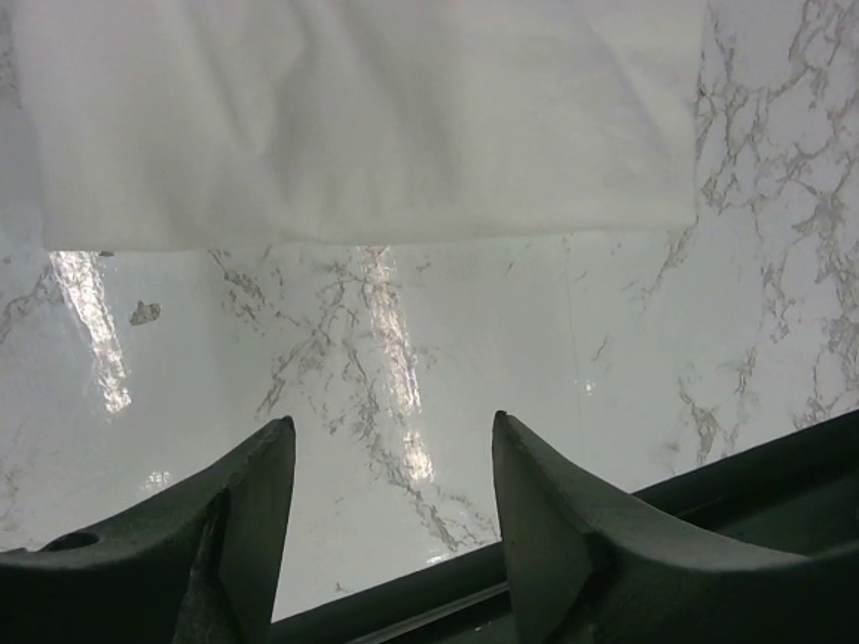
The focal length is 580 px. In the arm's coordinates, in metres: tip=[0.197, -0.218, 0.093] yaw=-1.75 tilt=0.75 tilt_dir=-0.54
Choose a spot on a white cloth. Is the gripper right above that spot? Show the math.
White cloth: at (199, 122)
Spot straight below the gripper: (327, 369)
Offset right in the picture ~ -0.042 m
Offset up in the picture ~ 0.084 m
Picture right, in the arm's axes = (cos(yaw), sin(yaw)) = (cos(-1.75), sin(-1.75)) = (-0.178, -0.984)
Picture up, in the arm's axes = (-sin(yaw), cos(yaw)) = (0.984, -0.178)
Move = offset right * picture right + offset up * picture up = -0.042 * (-0.178, -0.984) + 0.084 * (0.984, -0.178) = (0.090, 0.026) m
Target = tip + move = (0.197, -0.218) + (0.090, 0.026) = (0.287, -0.192) m
Distance to move = sqrt(0.090**2 + 0.026**2) = 0.094 m
Lined up (within 0.02 m)? 0.094 >= 0.02, so no
